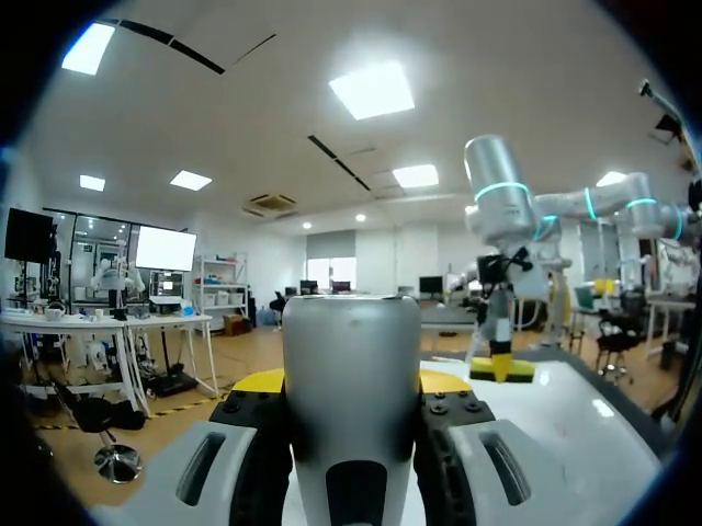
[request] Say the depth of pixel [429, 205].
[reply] About 4.28 m.
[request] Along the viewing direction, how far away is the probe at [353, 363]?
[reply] Roughly 0.07 m from the viewpoint.
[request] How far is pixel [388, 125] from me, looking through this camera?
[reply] About 2.09 m.
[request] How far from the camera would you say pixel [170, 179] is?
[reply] About 2.57 m from the camera.
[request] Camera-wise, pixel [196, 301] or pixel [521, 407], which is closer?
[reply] Pixel [521, 407] is closer to the camera.
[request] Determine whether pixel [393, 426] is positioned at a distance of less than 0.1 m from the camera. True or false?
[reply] true
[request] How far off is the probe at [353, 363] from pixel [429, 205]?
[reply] The distance is about 4.63 m.
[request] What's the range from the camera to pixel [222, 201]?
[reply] The depth is 3.79 m.
